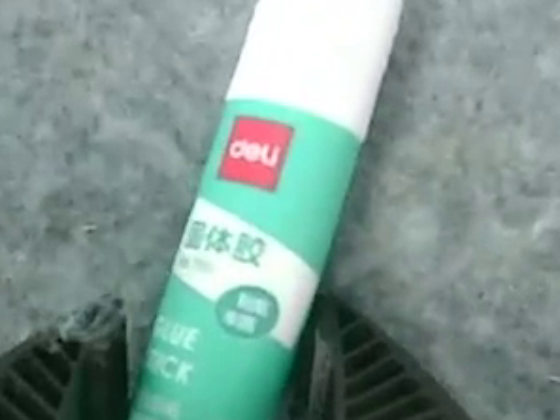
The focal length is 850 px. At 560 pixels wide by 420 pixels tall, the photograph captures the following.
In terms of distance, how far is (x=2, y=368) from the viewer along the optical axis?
109 mm

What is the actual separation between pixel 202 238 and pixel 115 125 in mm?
28

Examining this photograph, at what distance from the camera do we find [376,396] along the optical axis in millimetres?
108

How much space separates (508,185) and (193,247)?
50 millimetres

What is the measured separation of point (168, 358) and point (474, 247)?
0.051m

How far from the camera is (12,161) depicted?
0.473 feet

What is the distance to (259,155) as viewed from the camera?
129 mm

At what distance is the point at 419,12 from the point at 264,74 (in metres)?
0.029

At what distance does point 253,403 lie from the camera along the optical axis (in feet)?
0.393

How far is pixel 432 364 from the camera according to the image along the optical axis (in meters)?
0.139

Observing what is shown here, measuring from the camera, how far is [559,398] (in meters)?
0.135

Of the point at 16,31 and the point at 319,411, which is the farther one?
the point at 16,31

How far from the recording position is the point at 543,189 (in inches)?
5.40

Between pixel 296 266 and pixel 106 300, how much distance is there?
34mm

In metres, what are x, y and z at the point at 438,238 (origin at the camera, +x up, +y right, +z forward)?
(-0.004, 0.025, 0.137)

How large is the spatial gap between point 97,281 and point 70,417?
3.7cm

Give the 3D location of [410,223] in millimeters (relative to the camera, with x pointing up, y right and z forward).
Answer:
(-2, 21, 138)

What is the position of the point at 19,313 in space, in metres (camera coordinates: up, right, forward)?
(-0.018, -0.045, 0.143)

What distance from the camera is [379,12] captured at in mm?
133
